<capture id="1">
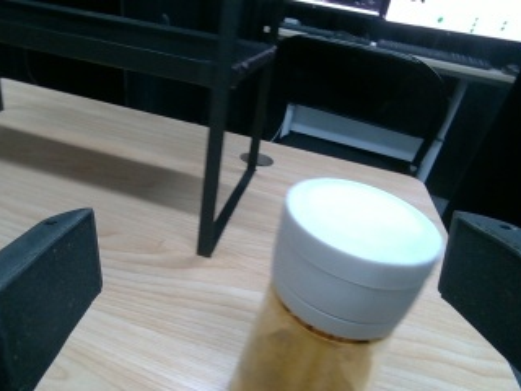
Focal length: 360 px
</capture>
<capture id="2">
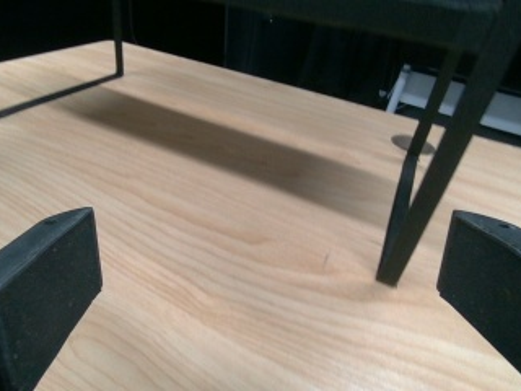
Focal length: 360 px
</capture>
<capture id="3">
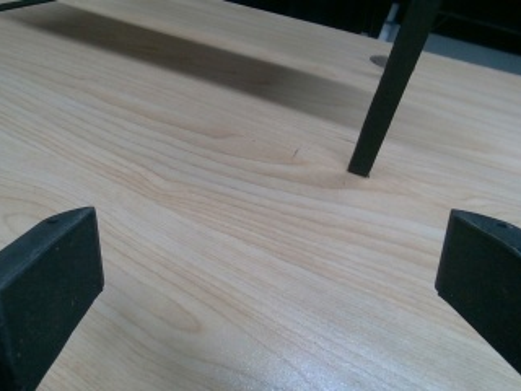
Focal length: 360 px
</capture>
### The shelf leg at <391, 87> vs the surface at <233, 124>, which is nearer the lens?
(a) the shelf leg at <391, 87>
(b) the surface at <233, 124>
a

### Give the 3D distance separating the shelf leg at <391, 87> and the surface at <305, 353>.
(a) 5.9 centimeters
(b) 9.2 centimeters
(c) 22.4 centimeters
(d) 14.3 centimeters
b

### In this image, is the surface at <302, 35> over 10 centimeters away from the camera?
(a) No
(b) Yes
b

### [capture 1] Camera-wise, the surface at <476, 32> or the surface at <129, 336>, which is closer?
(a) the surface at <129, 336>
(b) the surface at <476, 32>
a

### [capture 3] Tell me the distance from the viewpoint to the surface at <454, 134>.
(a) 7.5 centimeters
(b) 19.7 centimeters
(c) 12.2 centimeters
b

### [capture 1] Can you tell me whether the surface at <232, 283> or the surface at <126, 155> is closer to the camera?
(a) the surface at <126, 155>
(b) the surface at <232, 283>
b

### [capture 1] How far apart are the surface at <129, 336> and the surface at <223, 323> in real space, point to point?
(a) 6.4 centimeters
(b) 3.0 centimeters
a

